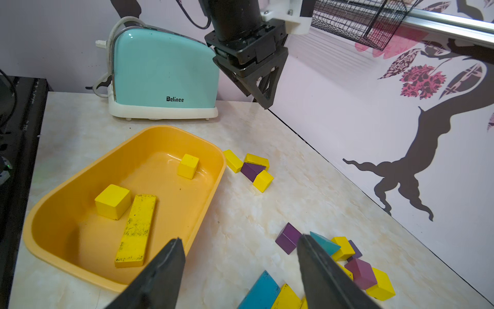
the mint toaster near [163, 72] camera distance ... 39.8 centimetres
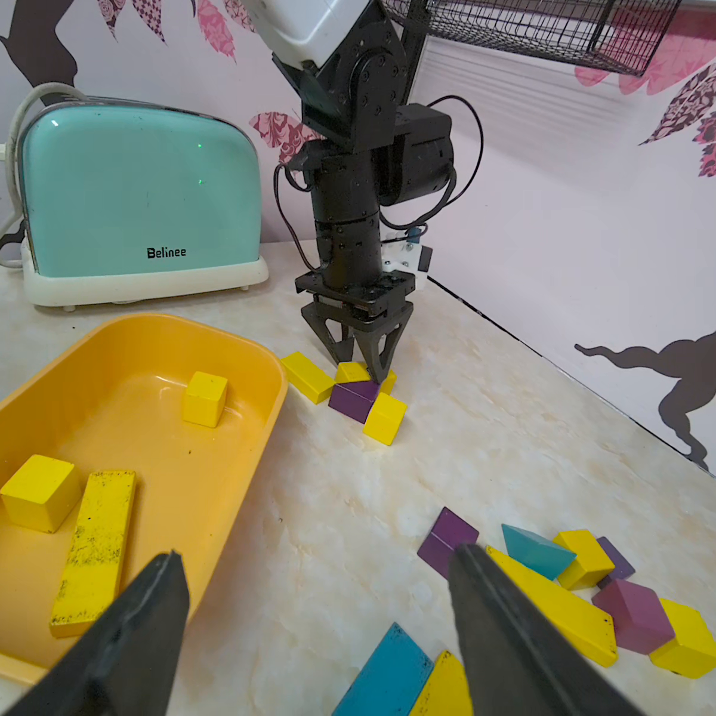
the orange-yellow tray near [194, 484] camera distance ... 30.7 centimetres
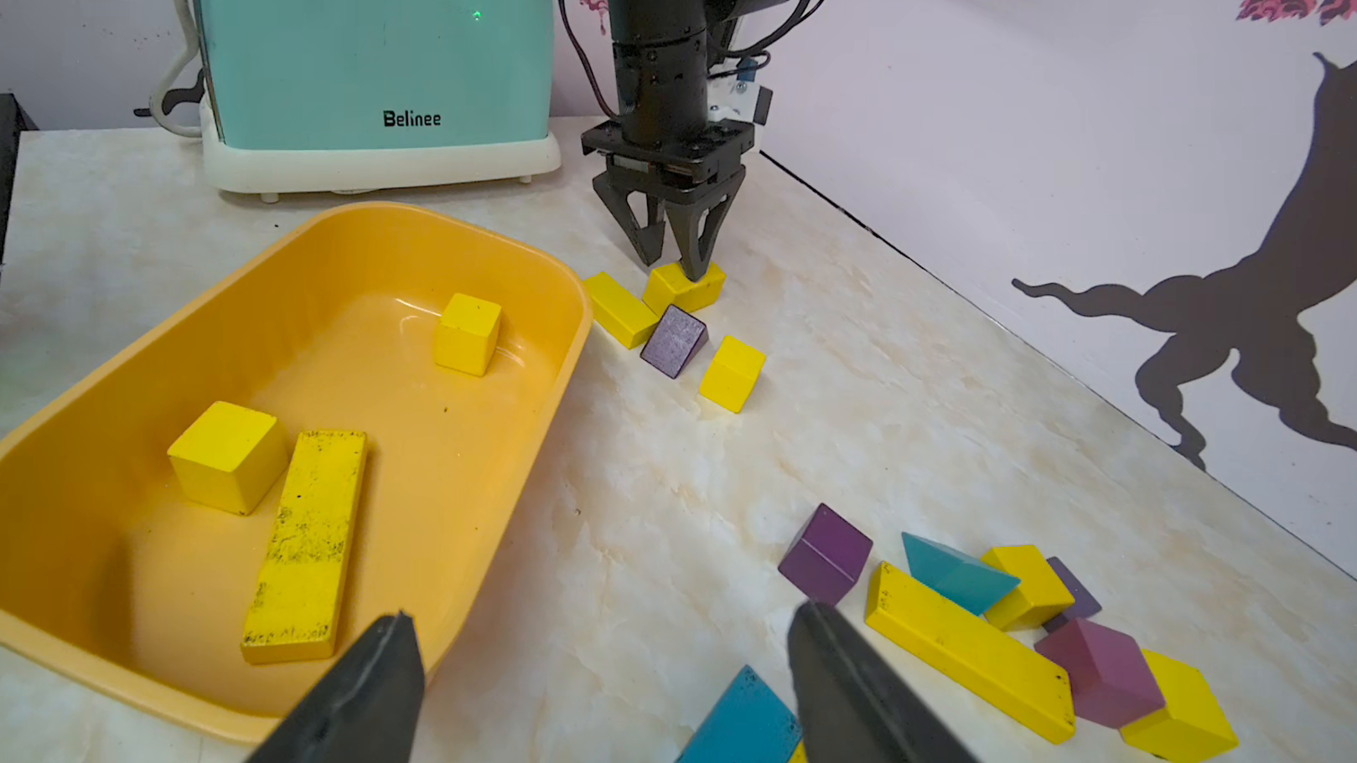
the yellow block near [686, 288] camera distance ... 40.6 centimetres
